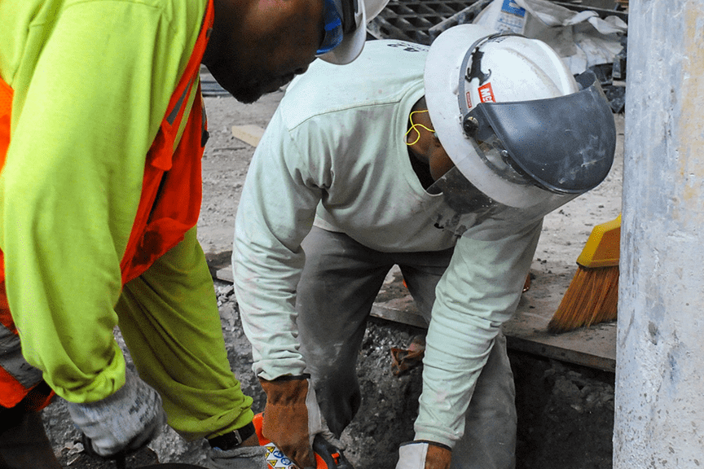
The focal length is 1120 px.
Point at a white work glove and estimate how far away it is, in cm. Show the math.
Location: (119, 419)
Edges: (81, 433), (160, 404)
Apparent span = √((160 - 81)² + (433 - 404)²) = 84 px
Physical span ≈ 8.8 cm
Distance from the camera = focal length × physical span / apparent span = 1120 × 8.8 / 84 = 117.3 cm
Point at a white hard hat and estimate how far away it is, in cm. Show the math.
Location: (517, 117)
Edges: (432, 46), (600, 183)
Apparent span = √((600 - 432)² + (183 - 46)²) = 217 px
Physical span ≈ 31.8 cm
Distance from the camera = focal length × physical span / apparent span = 1120 × 31.8 / 217 = 164.1 cm
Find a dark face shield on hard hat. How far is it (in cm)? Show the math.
Location: (547, 139)
Edges: (474, 142), (615, 137)
Apparent span = √((615 - 474)² + (142 - 137)²) = 141 px
Physical span ≈ 20.3 cm
Distance from the camera = focal length × physical span / apparent span = 1120 × 20.3 / 141 = 161.2 cm
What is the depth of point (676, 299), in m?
1.339
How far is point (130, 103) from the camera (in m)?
1.036
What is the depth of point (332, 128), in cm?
176.7
